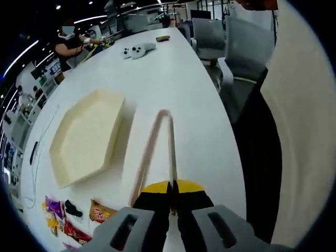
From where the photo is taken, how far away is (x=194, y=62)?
0.918ft

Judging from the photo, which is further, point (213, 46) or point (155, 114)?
point (213, 46)

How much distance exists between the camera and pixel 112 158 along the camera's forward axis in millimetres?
147

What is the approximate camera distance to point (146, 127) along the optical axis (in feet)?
0.56

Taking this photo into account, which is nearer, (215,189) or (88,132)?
(215,189)

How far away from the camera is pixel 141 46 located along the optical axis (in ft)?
1.13

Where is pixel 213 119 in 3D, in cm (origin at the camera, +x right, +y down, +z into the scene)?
(6.7, -1.4, 16.4)

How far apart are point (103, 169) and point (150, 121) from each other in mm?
104

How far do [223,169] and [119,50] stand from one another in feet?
2.64

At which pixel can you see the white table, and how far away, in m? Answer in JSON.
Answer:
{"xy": [205, 105], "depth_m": 0.181}

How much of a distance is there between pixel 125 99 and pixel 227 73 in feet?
1.52

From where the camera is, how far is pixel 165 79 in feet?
0.79

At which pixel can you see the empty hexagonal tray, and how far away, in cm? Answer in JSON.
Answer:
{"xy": [86, 136], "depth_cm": 17.2}

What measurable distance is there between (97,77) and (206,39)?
1.41 metres

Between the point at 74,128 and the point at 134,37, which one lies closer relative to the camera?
the point at 74,128

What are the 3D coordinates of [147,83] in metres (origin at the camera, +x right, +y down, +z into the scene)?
(-0.052, -0.106, 0.240)

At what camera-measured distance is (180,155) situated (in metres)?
0.14

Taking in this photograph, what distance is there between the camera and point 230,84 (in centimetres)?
43.7

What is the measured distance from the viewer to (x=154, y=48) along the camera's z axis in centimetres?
40.4
